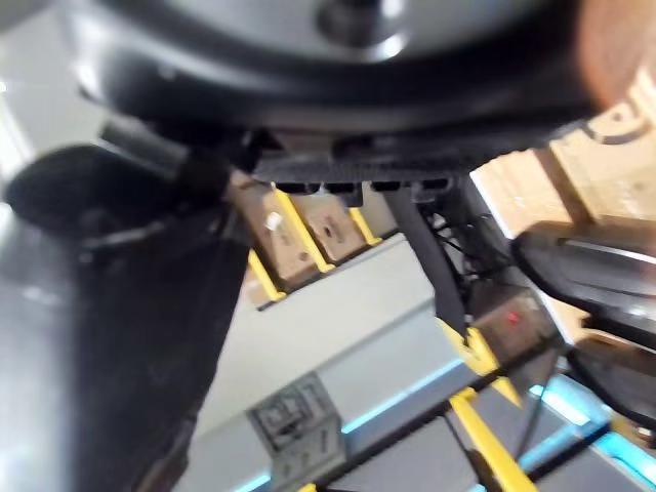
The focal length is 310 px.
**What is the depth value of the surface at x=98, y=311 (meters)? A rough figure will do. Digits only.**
0.04

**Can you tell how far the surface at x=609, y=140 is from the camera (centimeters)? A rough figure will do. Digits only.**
30

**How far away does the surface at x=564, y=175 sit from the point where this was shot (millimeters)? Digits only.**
370

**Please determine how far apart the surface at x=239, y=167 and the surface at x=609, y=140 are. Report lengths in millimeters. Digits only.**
385

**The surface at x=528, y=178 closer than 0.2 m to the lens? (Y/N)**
N

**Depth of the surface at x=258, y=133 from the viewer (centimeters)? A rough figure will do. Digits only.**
5

